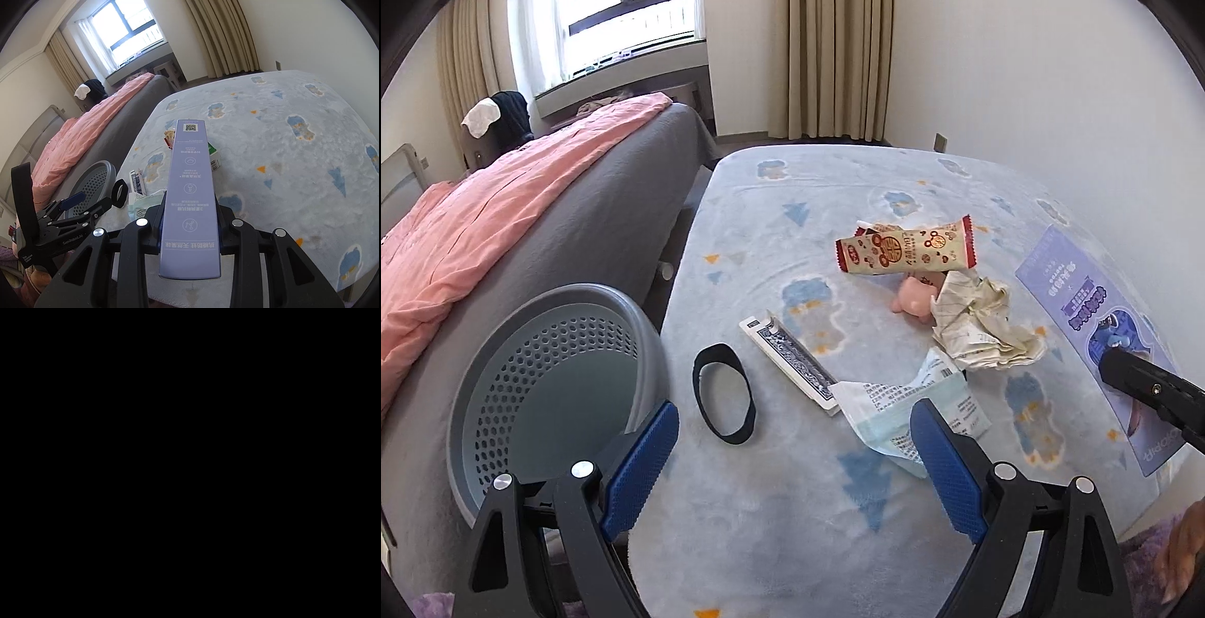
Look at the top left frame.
How far apart are the long purple box at x=190, y=190 and the blue patterned bed cover at x=284, y=166 in real space, point to point?
0.189 m.

How far apart are pixel x=101, y=74 and pixel x=188, y=71 in real space, point to point?
1.675 m.

How far apart are pixel x=125, y=49 and pixel x=255, y=130 in real space, point to point?
3.148 m.

How far apart are pixel x=154, y=211 and pixel x=227, y=131 in real space, point to point?
0.265 m.

